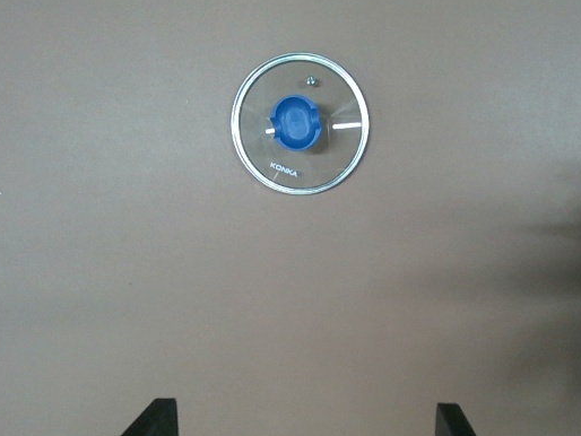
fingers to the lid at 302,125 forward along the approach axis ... 35.8 cm.
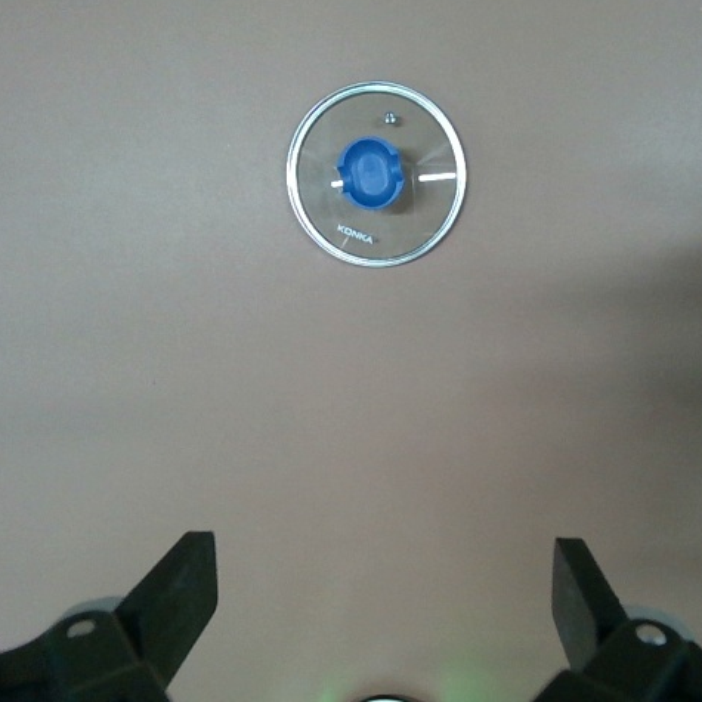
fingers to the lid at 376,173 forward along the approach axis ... 35.9 cm.
